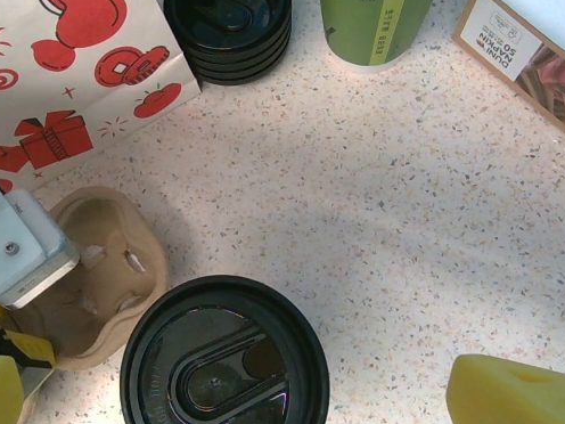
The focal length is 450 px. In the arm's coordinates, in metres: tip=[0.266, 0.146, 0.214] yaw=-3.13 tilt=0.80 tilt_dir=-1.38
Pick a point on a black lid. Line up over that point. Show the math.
Black lid: pixel (226, 372)
Spot straight below the gripper: (272, 370)
Error right in the image: about -0.018 m
Error up in the image: about -0.001 m
Image right, in the arm's axes = (cos(yaw), sin(yaw)) = (cos(-3.13), sin(-3.13)) = (-1.000, -0.012)
Image up, in the arm's axes = (-sin(yaw), cos(yaw)) = (0.012, -1.000)
Move = error right * image right + error up * image up = -0.018 * (-1.000, -0.012) + (-0.001) * (0.012, -1.000) = (0.018, 0.001) m
Target = tip + move = (0.266, 0.146) + (0.018, 0.001) = (0.284, 0.147) m
Distance to move = sqrt(0.018^2 + 0.001^2) = 0.018 m
Lined up already (within 0.02 m)? 0.018 < 0.02, so yes
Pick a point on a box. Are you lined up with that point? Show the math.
Box: pixel (524, 24)
Spot straight below the gripper: (272, 370)
Error right in the image: about 0.151 m
Error up in the image: about 0.190 m
Image right, in the arm's axes = (cos(yaw), sin(yaw)) = (cos(-3.13), sin(-3.13)) = (-1.000, -0.012)
Image up, in the arm's axes = (-sin(yaw), cos(yaw)) = (0.012, -1.000)
Move = error right * image right + error up * image up = 0.151 * (-1.000, -0.012) + 0.190 * (0.012, -1.000) = (-0.149, -0.192) m
Target = tip + move = (0.266, 0.146) + (-0.149, -0.192) = (0.117, -0.046) m
Distance to move = sqrt((-0.149)^2 + (-0.192)^2) = 0.243 m
Lined up (within 0.02 m)? 0.243 >= 0.02, so no
